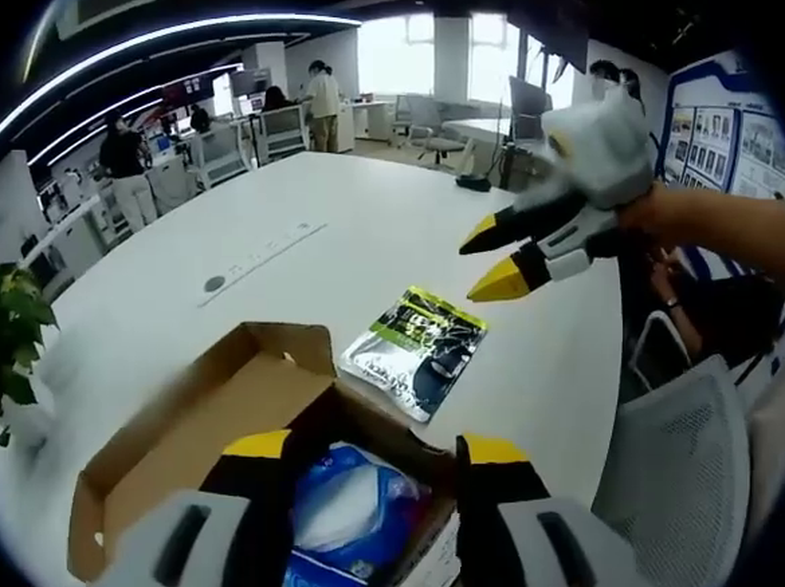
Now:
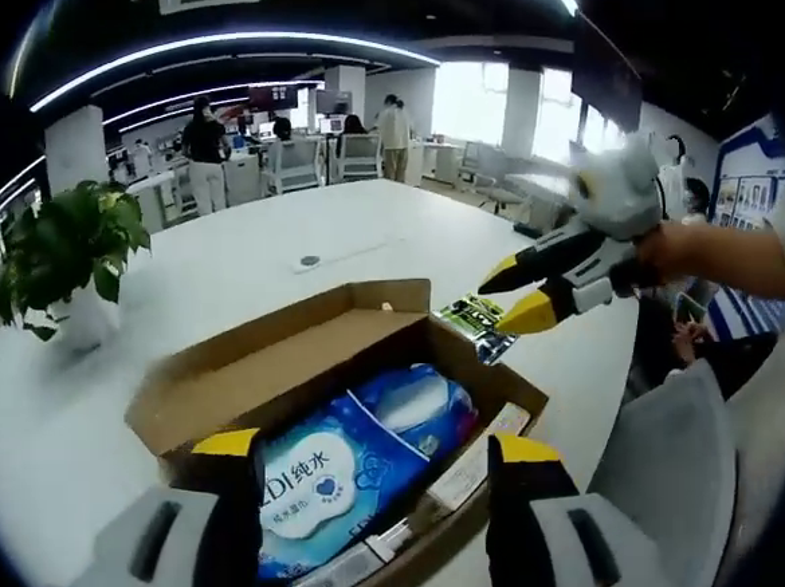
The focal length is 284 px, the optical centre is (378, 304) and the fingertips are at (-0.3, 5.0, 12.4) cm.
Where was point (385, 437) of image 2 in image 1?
[308, 565]
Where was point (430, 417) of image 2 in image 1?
[358, 531]
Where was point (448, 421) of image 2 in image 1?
[383, 532]
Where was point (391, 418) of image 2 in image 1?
[312, 531]
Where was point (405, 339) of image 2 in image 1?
[315, 416]
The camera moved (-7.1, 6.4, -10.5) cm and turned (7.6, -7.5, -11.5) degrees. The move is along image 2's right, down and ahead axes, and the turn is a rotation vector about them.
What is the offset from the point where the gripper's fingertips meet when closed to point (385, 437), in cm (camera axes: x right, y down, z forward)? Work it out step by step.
Match in image 1: (308, 565)
Lens distortion: too large to triangulate
Depth by eye ~ 21.5 cm
Right of the camera ~ 0.6 cm
Down from the camera ~ 10.9 cm
From the fingertips = (right, down, depth) - fingertips = (0.6, 10.9, 21.5) - (-0.3, 5.0, 12.4) = (0.9, 5.9, 9.1) cm
If I closed now, would that point be between the fingertips? no
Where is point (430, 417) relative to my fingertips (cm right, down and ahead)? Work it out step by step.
Match in image 1: (358, 531)
Lens distortion: too large to triangulate
Depth by eye ~ 22.7 cm
Right of the camera ~ 4.4 cm
Down from the camera ~ 9.7 cm
From the fingertips = (right, down, depth) - fingertips = (4.4, 9.7, 22.7) - (-0.3, 5.0, 12.4) = (4.7, 4.7, 10.3) cm
If I closed now, would that point be between the fingertips? no
